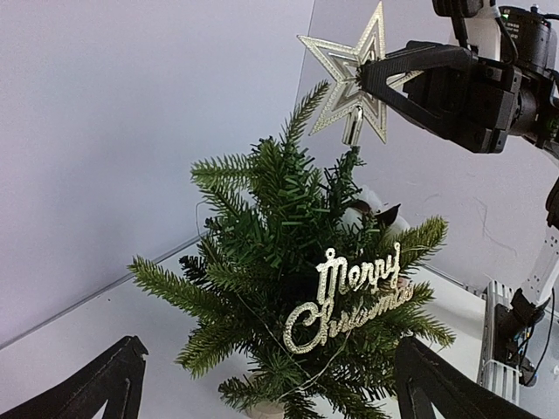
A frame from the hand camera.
[INFO] lens-to-gold star at 345,74 distance: 161 millimeters
[INFO] measured distance the spot at 29,113 to the gold star at 345,74: 398 millimeters
[INFO] camera-to-spot at 29,113 distance: 297 millimeters
[INFO] nearer item, the spot at 282,71 vs the spot at 238,258: the spot at 238,258
[INFO] the spot at 382,177 distance from the spot at 382,303: 658 millimeters
[INFO] farther from camera (the spot at 258,11 vs the spot at 382,303): the spot at 258,11
